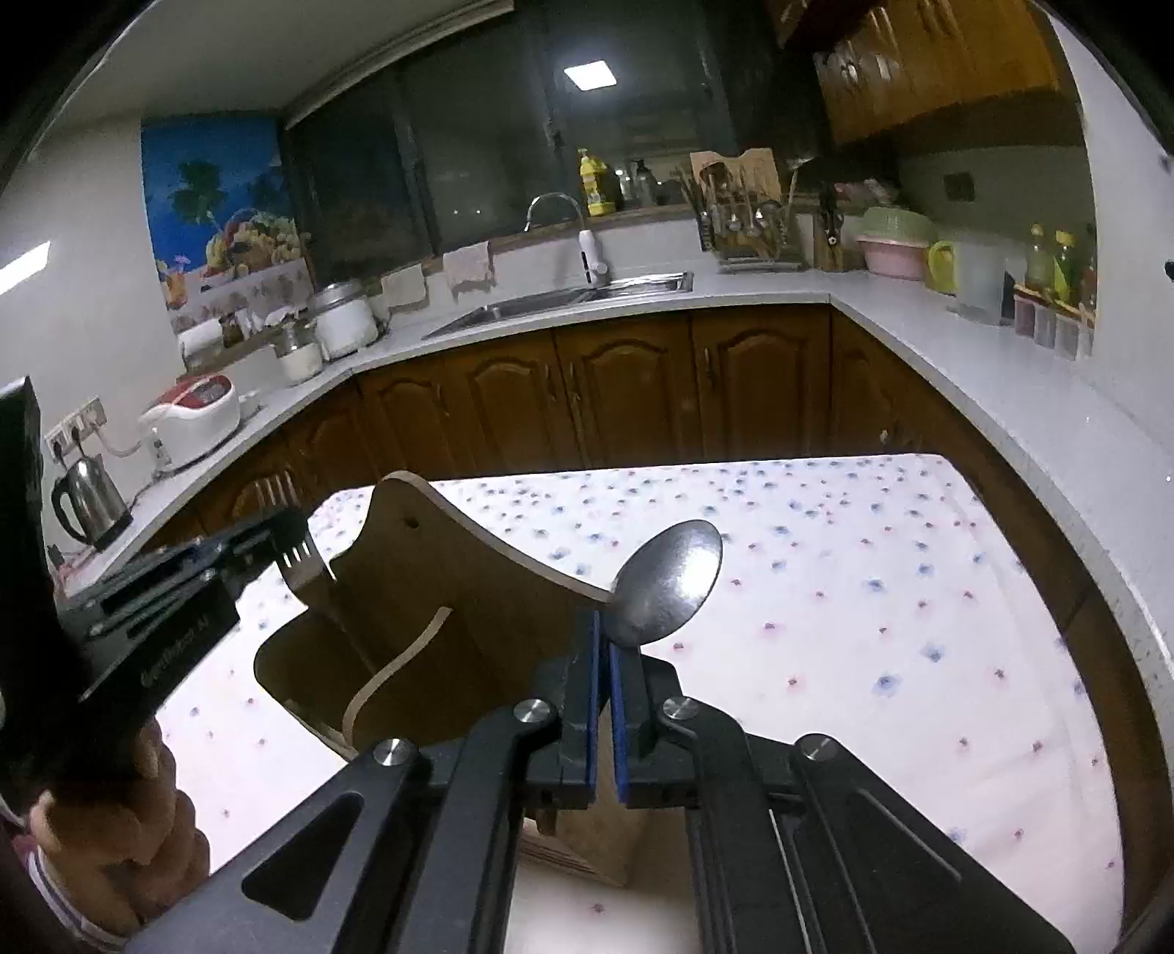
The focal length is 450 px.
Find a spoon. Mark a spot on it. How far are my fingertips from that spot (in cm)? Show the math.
Where the fingertips would meet: at (601, 628), depth ≈ 12.9 cm
Spoon: at (662, 584), depth ≈ 11.2 cm
Forward = object depth - fingertip depth = 11.2 - 12.9 = -1.7 cm
Right of the fingertips ≈ 1.5 cm
Down from the fingertips ≈ -1.6 cm
Straight-line distance = √(forward² + right² + down²) = √((-1.7)² + 1.5² + (-1.6)²) = 2.8 cm
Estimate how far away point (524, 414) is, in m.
1.275
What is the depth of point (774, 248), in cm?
115.8
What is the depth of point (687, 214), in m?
1.297
